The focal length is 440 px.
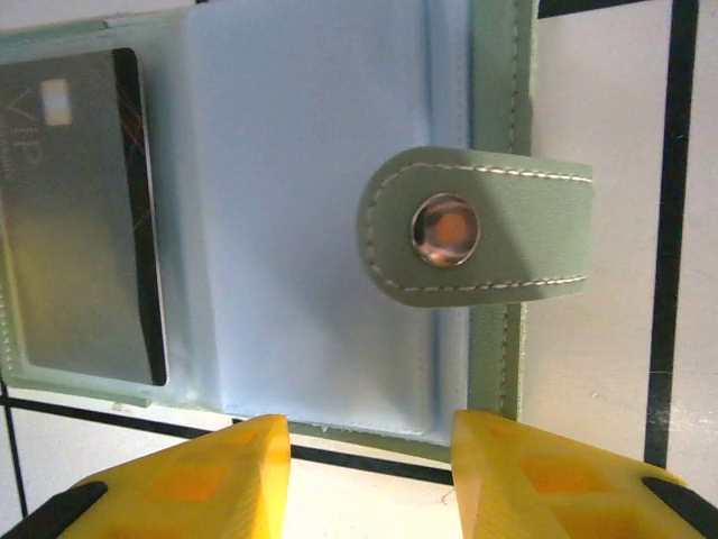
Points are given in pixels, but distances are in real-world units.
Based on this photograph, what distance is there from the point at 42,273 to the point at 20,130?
0.128 ft

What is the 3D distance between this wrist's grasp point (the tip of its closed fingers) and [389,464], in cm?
2.1

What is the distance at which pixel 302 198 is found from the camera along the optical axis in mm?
95

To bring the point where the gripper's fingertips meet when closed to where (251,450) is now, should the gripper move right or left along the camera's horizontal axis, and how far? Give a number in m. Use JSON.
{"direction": "left", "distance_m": 0.020}

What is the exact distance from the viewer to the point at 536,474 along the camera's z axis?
0.070 meters

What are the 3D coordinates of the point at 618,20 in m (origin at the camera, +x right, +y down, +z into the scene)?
(0.047, -0.045, 0.079)

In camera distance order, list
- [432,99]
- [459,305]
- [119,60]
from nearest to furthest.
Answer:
[459,305] → [432,99] → [119,60]

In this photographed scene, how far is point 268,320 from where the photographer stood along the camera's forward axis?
10.3 centimetres

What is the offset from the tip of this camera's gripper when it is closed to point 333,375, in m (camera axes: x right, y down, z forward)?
(-0.008, -0.012, 0.007)

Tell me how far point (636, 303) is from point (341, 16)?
0.264ft

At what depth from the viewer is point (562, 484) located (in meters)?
0.071

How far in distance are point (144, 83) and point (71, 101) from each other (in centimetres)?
2.1

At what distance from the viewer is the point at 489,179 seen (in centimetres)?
6.2

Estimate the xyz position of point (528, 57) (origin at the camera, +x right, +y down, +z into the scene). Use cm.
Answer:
(3.0, -3.8, 7.8)

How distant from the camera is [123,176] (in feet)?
0.360

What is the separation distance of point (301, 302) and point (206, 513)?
0.162 ft

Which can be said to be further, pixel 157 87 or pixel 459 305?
pixel 157 87

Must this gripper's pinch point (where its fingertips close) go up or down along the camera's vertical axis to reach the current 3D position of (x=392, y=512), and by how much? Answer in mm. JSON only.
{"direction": "down", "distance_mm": 25}

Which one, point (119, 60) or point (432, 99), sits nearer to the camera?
point (432, 99)

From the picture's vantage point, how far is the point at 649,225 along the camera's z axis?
0.082 m

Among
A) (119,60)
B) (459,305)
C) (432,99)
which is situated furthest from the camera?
(119,60)

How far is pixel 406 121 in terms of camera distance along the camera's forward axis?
0.280 feet

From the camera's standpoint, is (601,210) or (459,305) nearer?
(459,305)

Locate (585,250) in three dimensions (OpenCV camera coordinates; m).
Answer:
(0.038, -0.004, 0.075)

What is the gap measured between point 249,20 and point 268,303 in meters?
0.062

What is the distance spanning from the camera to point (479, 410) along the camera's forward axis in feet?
0.294

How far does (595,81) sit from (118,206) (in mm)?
111
